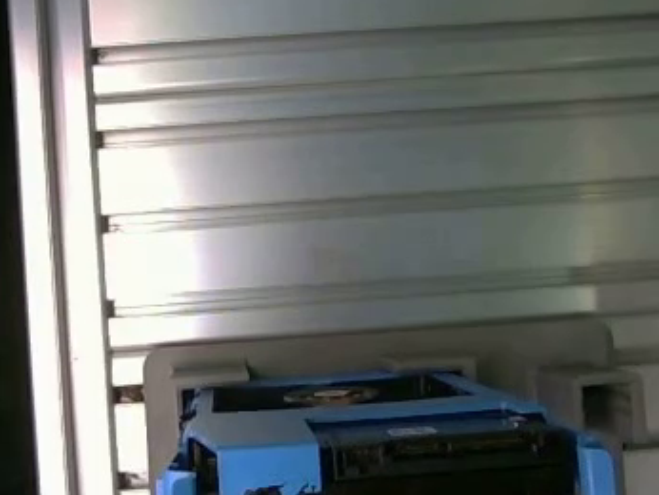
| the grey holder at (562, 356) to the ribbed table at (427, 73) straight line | 15 cm |
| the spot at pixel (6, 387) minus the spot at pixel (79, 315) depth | 75 cm |
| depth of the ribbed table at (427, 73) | 36 cm |
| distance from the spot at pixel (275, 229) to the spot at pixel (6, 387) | 89 cm |
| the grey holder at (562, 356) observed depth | 36 cm |
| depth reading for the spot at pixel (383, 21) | 36 cm |
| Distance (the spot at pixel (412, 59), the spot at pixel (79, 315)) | 20 cm |
